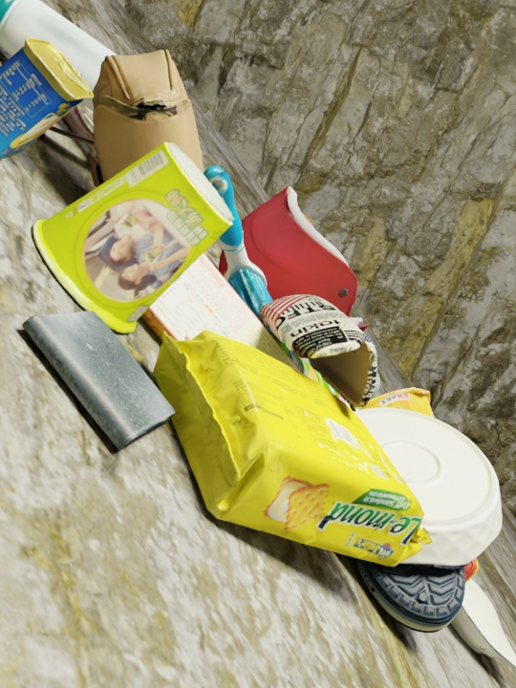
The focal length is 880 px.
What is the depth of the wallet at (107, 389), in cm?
57.8
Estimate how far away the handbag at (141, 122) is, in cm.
81.5
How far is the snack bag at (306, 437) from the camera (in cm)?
69.8
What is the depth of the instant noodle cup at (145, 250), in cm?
68.0
